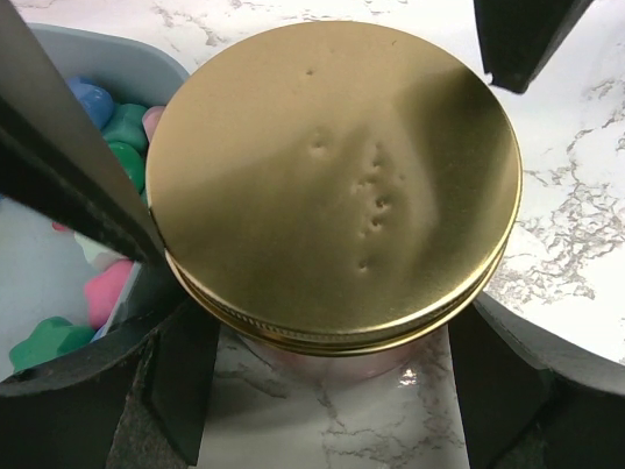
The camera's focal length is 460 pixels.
Is the gold lid's width under 0.03 metres?
No.

